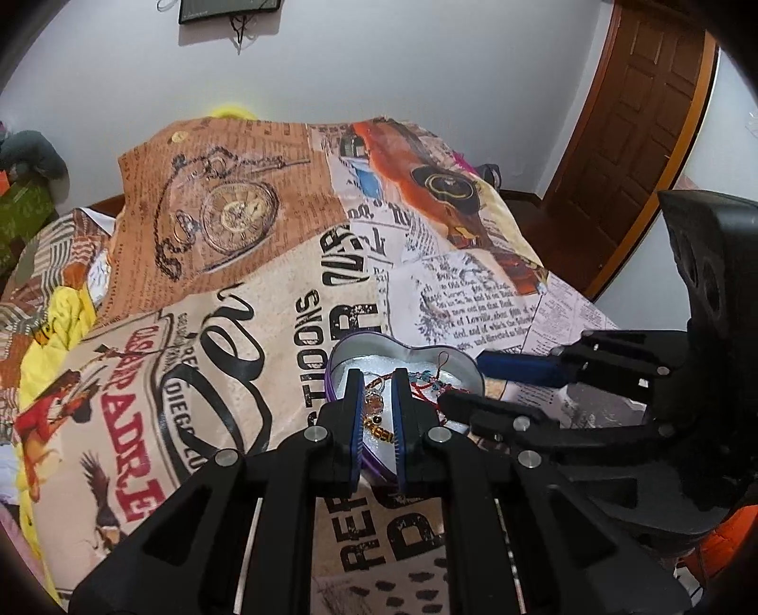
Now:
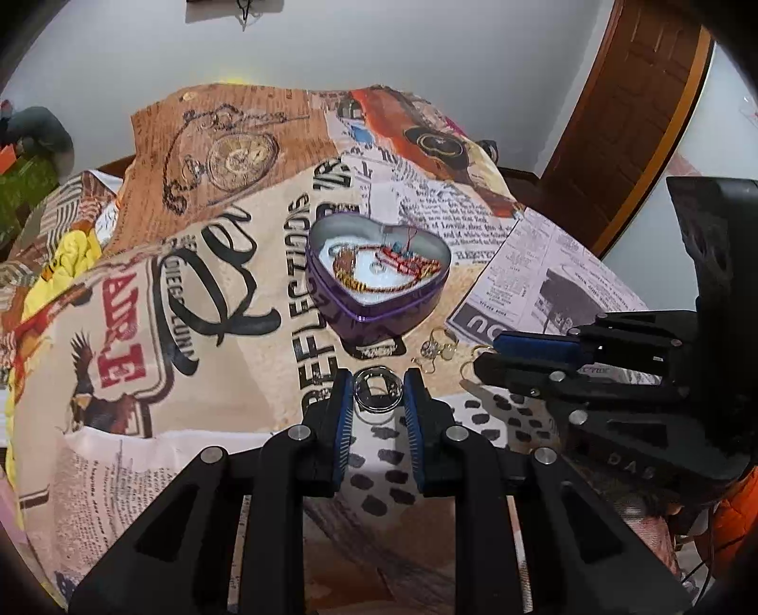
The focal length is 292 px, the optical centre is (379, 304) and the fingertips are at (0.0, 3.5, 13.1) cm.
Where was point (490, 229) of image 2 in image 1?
[515, 313]
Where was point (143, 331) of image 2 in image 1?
[157, 466]
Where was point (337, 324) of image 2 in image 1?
[367, 476]
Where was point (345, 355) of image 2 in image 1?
[377, 505]
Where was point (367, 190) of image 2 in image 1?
[385, 283]
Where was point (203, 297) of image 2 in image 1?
[214, 423]
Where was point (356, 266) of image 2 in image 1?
[384, 407]
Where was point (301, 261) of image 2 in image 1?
[318, 386]
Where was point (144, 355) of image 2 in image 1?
[163, 490]
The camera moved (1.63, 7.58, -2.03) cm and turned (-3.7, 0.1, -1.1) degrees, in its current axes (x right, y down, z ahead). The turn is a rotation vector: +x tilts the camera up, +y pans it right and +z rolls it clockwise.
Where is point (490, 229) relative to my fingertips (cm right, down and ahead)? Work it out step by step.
In image 1: (515, 313)
Lens distortion: too large to triangulate
Depth by eye ~ 29.0 cm
Right of the camera ~ 11.9 cm
Down from the camera ~ -8.1 cm
From the fingertips = (right, down, depth) - fingertips = (11.9, -8.1, 29.0) - (0.0, 3.5, 13.1) = (11.9, -11.6, 15.9) cm
Between the fingers? no
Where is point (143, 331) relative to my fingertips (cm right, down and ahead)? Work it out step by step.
In image 1: (157, 466)
Lens distortion: too large to triangulate
Depth by eye ~ 15.1 cm
Right of the camera ~ -16.2 cm
Down from the camera ~ 1.9 cm
From the fingertips = (right, down, depth) - fingertips = (-16.2, 1.9, 15.1) - (0.0, 3.5, 13.1) = (-16.2, -1.6, 2.0) cm
Between the fingers? no
